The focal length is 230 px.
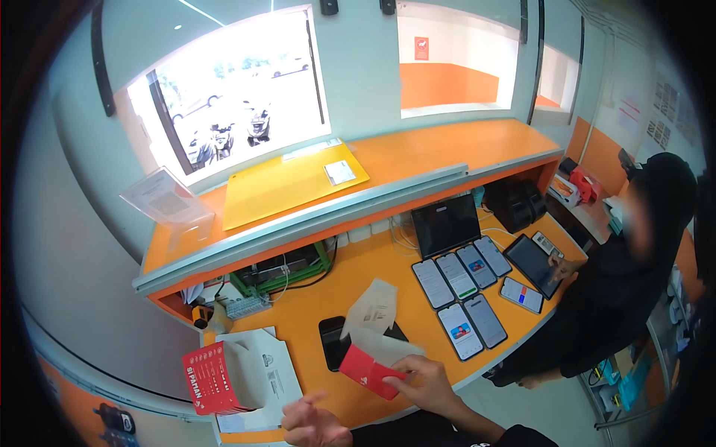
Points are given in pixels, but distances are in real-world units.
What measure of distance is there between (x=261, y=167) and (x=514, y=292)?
84.1 centimetres

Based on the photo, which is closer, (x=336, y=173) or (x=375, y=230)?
(x=336, y=173)

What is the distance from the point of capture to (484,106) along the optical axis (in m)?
0.772

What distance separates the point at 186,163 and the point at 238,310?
76.37 inches

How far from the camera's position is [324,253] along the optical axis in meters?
0.645

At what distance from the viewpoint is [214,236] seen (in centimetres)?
44.4

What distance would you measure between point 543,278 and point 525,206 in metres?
0.298

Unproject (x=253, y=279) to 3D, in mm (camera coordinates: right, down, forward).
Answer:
(-334, 159, 624)

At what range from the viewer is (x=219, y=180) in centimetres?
54.8

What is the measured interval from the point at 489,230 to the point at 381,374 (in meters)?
0.661

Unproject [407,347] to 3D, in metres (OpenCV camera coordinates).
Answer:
(0.103, 0.282, 0.478)

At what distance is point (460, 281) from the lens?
64.3 centimetres

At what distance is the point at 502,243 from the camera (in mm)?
721

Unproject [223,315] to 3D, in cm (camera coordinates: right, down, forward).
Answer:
(-42.6, 27.0, 56.5)

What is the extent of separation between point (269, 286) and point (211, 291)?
0.184 meters

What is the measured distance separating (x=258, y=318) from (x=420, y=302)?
48.9 cm

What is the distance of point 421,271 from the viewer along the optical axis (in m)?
0.681

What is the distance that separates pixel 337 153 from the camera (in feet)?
1.910

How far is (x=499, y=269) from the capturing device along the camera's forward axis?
2.135ft
